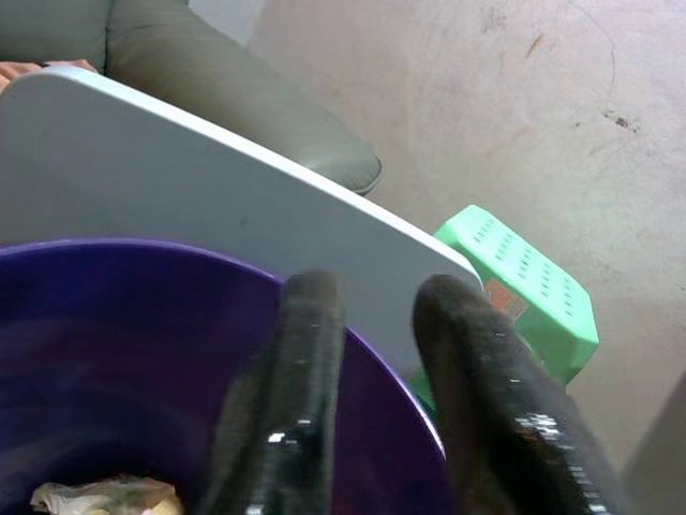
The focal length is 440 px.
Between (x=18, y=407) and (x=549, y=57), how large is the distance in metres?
0.924

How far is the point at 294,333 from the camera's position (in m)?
0.072

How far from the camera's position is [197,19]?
33.80 inches

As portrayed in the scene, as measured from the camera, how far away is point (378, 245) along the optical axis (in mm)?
333

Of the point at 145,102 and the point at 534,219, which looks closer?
the point at 145,102

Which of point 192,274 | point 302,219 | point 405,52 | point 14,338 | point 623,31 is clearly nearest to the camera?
point 14,338

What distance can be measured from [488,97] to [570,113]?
0.160 meters

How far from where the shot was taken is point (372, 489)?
0.889ft

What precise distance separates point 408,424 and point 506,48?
82.7 cm

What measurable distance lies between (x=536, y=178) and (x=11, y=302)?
840 mm

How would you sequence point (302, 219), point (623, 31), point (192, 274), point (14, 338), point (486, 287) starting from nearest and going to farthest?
1. point (14, 338)
2. point (192, 274)
3. point (302, 219)
4. point (486, 287)
5. point (623, 31)

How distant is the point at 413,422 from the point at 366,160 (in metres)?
0.483

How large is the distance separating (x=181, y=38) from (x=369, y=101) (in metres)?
0.427

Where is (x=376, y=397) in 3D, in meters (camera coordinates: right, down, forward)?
(0.019, 0.088, 0.277)

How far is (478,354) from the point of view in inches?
2.58

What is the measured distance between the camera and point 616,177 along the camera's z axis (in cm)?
76.8

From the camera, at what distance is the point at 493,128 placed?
0.872 metres

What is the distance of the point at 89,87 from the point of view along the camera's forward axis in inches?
9.86

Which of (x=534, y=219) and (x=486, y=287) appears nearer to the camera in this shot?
(x=486, y=287)

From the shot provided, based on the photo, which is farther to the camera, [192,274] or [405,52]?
[405,52]

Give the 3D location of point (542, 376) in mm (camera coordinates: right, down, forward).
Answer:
(28, 17, 63)

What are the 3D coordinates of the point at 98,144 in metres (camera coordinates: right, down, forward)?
(-0.153, -0.070, 0.266)

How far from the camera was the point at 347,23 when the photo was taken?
1.054m
